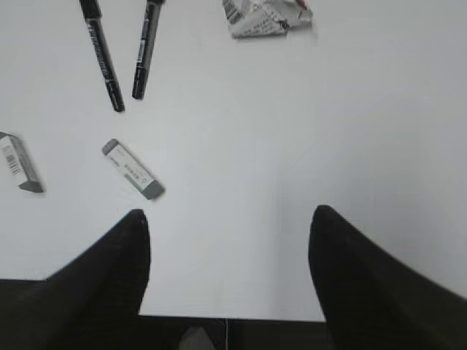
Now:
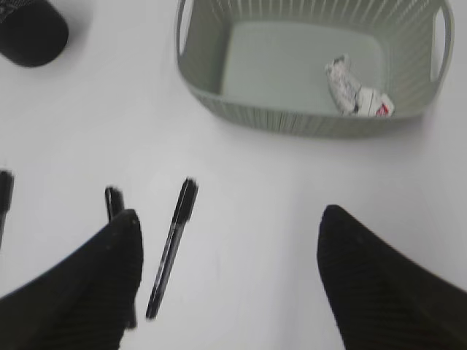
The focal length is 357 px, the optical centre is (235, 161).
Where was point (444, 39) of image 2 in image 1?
out of view
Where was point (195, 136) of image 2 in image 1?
out of view
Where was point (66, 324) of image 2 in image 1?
on the gripper
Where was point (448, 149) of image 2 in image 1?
out of view
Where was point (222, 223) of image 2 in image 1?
out of view
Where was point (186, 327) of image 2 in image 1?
[174, 95]
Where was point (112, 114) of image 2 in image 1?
out of view
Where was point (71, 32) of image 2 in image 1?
out of view
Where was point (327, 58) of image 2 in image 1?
out of view
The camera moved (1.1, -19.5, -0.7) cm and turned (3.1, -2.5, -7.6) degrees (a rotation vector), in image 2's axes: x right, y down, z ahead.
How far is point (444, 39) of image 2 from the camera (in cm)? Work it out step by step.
Match in image 1: out of view, so can't triangulate
Estimated depth ≈ 35.7 cm
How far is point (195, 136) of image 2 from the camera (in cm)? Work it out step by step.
Match in image 1: out of view, so can't triangulate
Estimated depth ≈ 35.6 cm
